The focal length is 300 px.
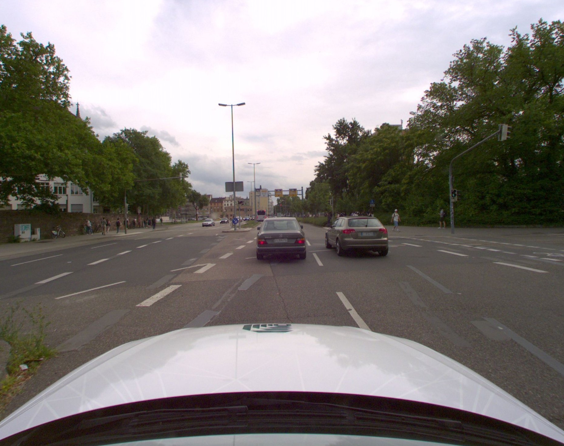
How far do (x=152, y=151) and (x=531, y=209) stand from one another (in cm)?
4929

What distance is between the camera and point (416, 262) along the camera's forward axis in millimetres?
9540

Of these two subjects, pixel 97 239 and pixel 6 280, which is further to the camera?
pixel 97 239

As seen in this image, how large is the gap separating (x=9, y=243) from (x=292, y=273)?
22.1 meters

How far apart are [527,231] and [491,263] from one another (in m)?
17.2

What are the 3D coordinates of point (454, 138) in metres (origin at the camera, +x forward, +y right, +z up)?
(30.10, 16.81, 8.23)

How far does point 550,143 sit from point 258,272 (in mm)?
28644

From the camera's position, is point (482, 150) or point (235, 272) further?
point (482, 150)

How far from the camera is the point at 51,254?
13.5 m

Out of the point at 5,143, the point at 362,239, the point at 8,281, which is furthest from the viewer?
the point at 5,143

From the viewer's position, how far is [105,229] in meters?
29.7

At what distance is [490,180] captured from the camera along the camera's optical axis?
30250mm

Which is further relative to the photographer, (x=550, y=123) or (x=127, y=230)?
(x=127, y=230)

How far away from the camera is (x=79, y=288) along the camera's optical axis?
6.38 m

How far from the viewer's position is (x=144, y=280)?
277 inches

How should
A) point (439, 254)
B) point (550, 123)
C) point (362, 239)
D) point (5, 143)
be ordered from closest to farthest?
point (362, 239)
point (439, 254)
point (5, 143)
point (550, 123)

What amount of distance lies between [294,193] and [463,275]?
6006 centimetres

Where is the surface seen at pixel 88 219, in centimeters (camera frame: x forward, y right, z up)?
(2975, -2040, 34)

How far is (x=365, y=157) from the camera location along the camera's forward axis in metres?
35.9

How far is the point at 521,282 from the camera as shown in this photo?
6.89 m

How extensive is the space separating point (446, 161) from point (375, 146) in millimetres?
7799

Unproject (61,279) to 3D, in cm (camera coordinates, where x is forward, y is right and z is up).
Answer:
(737, -574, -144)

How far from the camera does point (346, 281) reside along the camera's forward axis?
6816 mm
